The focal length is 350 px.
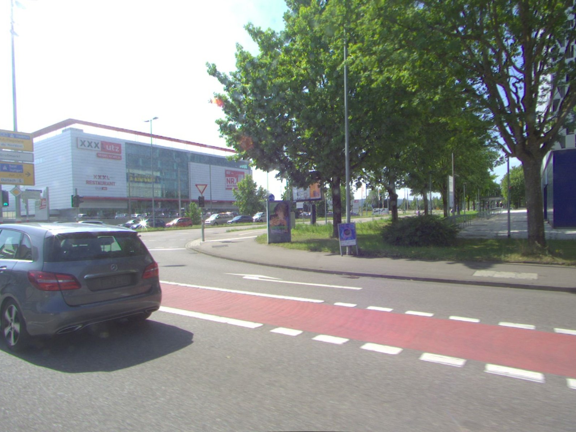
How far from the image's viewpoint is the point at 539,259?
1048 centimetres

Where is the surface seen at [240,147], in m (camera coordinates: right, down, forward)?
(-2.92, -4.03, 22.04)

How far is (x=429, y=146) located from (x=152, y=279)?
3033 centimetres

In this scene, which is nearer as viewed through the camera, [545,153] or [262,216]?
[545,153]

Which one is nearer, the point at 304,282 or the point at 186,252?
the point at 304,282

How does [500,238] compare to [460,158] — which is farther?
[460,158]

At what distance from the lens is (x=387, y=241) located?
57.2ft

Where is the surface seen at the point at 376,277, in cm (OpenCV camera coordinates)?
(256, 171, 1009)

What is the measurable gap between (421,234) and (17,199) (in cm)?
2266

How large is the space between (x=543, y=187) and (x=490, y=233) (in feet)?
34.5

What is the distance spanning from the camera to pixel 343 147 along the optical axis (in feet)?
51.3

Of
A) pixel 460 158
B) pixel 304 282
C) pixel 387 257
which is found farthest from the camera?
pixel 460 158

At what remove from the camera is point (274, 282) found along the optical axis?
9.55 meters

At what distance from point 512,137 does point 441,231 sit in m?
5.04

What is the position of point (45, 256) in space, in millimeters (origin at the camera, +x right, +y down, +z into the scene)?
(-2884, 462, 4369)

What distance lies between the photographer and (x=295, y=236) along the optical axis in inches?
1007

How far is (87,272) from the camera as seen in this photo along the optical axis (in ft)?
14.4

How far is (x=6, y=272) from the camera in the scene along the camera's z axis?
458cm

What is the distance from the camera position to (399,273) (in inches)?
399

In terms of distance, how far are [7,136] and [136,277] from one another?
20280mm

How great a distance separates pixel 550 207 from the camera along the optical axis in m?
25.5

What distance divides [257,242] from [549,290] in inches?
622

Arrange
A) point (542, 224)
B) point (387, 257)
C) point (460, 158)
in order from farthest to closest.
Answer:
point (460, 158) → point (387, 257) → point (542, 224)
